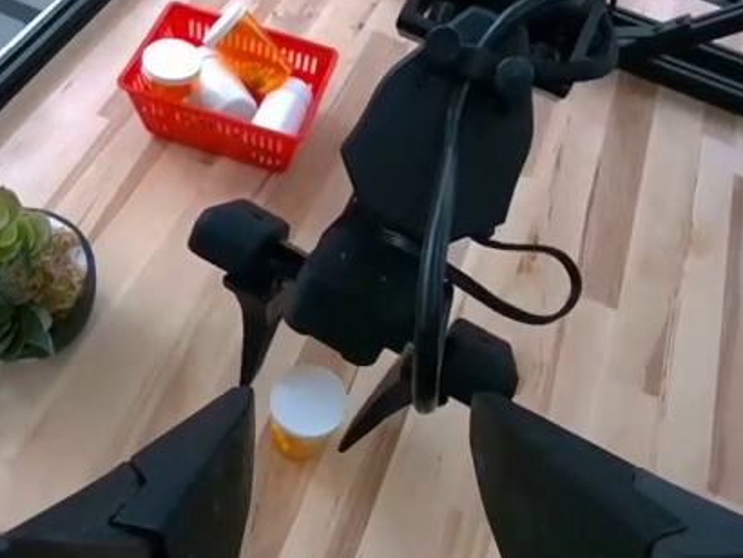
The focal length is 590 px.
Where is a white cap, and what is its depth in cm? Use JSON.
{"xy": [171, 58], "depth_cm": 44.7}
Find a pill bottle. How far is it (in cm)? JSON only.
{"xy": [238, 40], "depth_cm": 49.1}
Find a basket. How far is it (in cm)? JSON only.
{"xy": [178, 122], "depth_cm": 47.5}
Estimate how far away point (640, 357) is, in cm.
46.4
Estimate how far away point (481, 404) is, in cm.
10.4
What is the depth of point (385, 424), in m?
0.411
